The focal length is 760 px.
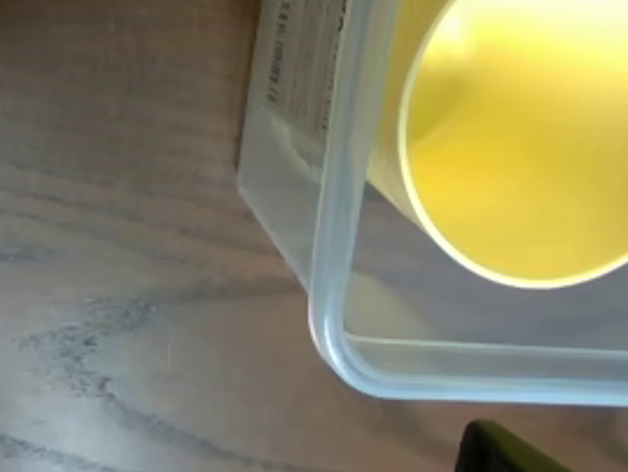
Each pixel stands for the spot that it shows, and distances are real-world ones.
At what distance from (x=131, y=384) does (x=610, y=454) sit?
203 mm

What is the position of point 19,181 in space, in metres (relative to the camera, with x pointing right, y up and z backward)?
(-0.087, 0.016, -0.214)

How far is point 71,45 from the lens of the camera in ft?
0.679

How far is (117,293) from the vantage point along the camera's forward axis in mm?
238

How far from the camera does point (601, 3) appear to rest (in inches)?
7.48

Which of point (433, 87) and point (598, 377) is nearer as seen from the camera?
point (598, 377)

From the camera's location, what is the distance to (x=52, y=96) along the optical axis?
0.687 ft

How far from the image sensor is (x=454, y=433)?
12.10 inches

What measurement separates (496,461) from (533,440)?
24.7 centimetres

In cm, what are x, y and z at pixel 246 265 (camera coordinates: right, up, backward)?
(-2.3, -1.0, -25.1)

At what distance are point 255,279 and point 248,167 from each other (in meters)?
0.039

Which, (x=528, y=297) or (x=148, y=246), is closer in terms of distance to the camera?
(x=148, y=246)

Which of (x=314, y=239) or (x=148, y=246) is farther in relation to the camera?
(x=148, y=246)

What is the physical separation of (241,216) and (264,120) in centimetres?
3.2

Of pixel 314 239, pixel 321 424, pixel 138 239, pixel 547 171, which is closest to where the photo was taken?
pixel 314 239

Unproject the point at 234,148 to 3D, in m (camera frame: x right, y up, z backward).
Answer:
(-0.025, 0.027, -0.236)

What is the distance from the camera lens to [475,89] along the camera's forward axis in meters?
0.235

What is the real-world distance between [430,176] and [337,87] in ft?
0.281

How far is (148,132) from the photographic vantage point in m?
0.224

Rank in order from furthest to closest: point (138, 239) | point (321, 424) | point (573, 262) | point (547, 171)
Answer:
point (321, 424) → point (138, 239) → point (547, 171) → point (573, 262)

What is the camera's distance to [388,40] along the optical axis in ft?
0.446

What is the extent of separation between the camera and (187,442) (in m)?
0.266
